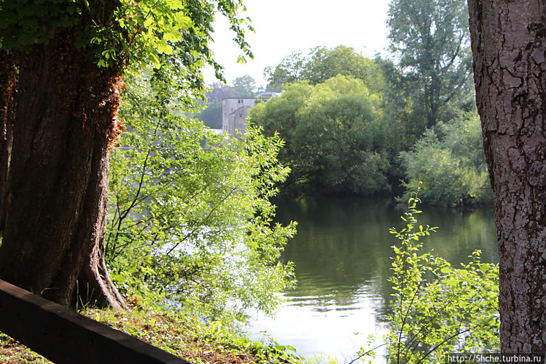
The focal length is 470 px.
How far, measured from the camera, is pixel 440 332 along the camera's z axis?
5.67m

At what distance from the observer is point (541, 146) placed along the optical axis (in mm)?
2150

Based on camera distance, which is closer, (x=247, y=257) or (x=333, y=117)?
(x=247, y=257)

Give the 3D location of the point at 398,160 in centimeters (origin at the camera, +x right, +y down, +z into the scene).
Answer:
(923, -157, 3484)

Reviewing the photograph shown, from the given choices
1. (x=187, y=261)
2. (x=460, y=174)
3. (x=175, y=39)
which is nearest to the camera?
(x=175, y=39)

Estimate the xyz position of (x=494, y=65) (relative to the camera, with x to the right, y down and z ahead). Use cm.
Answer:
(107, -56, 228)

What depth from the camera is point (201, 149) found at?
845 cm

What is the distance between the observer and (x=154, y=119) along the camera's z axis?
829 centimetres

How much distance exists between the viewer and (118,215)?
28.5 feet

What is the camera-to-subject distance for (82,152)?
4473 millimetres

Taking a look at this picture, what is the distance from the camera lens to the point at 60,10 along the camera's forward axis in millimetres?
4180

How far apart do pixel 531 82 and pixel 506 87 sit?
0.11m

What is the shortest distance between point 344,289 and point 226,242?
6.53 m

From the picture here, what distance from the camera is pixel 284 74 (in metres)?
61.4

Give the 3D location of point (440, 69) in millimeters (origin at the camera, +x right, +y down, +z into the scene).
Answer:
(13117, -8792, 36969)

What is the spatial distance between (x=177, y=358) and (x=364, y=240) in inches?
776

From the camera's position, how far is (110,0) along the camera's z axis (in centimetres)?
455

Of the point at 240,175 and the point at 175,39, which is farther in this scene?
the point at 240,175

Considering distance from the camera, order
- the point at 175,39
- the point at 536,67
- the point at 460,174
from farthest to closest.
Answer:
the point at 460,174 → the point at 175,39 → the point at 536,67

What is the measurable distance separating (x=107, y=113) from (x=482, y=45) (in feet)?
11.5

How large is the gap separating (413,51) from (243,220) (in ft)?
108

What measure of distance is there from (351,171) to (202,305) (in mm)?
31252

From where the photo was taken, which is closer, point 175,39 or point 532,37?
point 532,37
